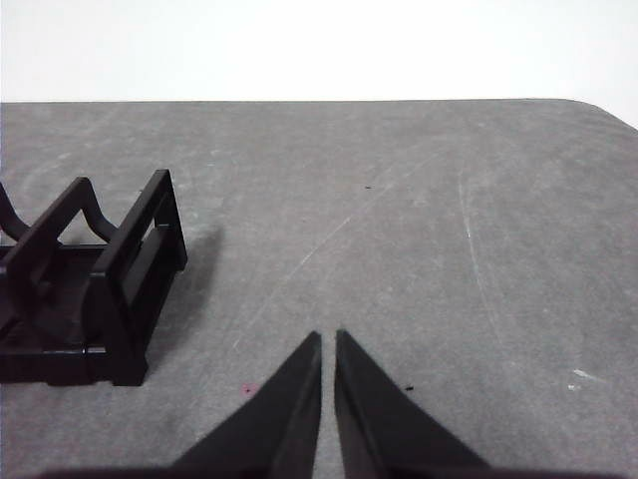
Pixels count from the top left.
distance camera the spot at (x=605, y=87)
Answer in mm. 684 mm
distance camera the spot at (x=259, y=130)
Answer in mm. 589 mm
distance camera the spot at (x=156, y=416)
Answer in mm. 237 mm
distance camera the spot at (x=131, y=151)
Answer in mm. 527 mm
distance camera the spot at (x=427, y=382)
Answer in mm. 256 mm
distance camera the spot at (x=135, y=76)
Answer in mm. 660 mm
